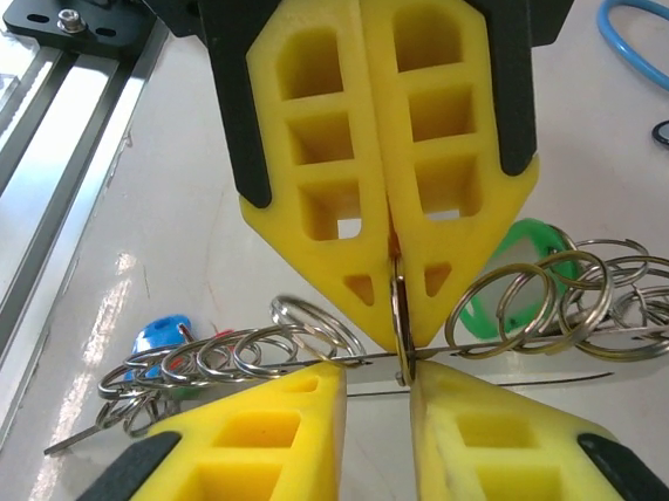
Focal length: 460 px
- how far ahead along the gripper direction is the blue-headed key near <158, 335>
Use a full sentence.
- Projected onto the approach axis, the distance from the fingertips to the blue-headed key near <158, 335> comes to 7.5 cm.
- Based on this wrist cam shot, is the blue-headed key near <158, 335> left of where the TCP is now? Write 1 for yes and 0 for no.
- 1
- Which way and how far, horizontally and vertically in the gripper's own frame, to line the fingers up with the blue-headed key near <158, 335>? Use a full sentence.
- Aligning the claw with the blue-headed key near <158, 335> in the end effector's frame takes 8.9 cm to the left and 5.3 cm down.
